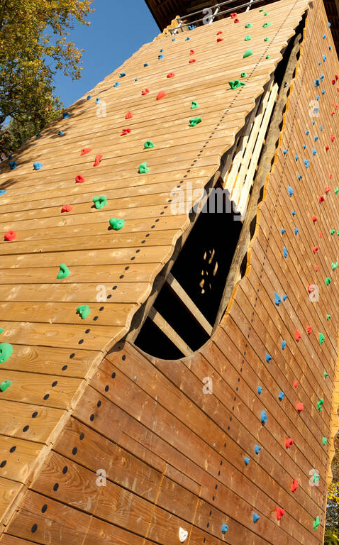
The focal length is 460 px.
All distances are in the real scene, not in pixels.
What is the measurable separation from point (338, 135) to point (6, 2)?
10372 millimetres

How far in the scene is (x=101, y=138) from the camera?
6798 millimetres

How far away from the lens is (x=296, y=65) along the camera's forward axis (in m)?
7.50

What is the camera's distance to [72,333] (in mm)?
3376

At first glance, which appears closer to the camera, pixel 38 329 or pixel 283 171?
pixel 38 329

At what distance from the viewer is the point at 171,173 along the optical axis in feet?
15.2

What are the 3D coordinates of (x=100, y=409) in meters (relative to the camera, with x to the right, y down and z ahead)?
(-0.43, 0.86, 3.06)

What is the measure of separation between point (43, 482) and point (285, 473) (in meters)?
3.79

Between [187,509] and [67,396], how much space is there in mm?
1622

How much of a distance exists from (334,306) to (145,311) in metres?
5.69

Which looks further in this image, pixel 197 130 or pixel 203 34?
pixel 203 34

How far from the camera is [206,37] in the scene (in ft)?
29.9

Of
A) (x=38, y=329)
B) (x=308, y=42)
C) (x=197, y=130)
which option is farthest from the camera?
(x=308, y=42)

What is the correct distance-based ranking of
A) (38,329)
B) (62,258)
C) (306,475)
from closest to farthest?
(38,329) < (62,258) < (306,475)

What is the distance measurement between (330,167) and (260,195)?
4.02 metres

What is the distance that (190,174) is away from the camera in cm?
442

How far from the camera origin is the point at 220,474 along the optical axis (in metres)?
4.23

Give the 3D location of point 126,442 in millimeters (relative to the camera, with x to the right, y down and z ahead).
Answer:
(-280, 1140, 3259)

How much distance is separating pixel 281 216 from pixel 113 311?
144 inches

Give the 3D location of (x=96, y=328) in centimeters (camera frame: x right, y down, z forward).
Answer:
(-50, 38, 328)

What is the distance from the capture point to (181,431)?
3.81 m

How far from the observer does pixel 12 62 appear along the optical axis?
15306 mm

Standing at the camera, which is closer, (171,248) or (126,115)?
(171,248)
